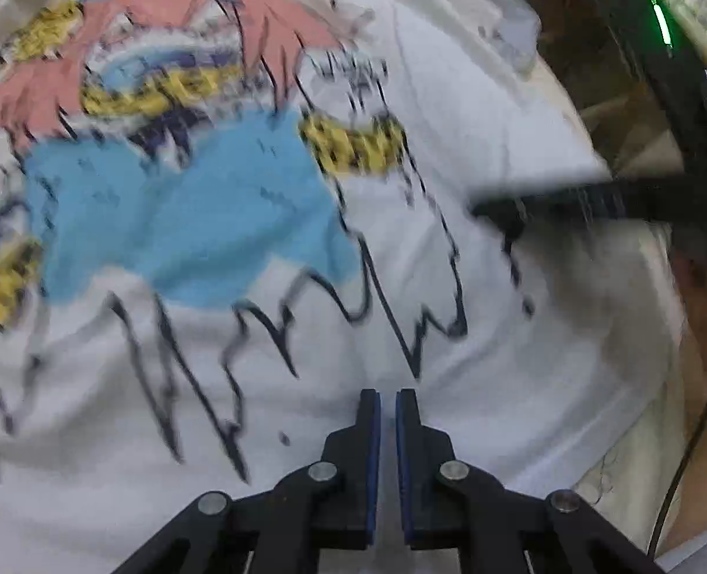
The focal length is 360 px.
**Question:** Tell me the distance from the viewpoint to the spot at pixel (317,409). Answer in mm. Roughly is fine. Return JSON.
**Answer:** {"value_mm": 115}

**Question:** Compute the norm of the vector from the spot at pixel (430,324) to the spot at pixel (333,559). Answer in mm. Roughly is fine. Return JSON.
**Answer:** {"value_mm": 95}

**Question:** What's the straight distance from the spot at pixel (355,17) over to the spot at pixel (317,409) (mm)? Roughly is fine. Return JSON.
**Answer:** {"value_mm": 309}

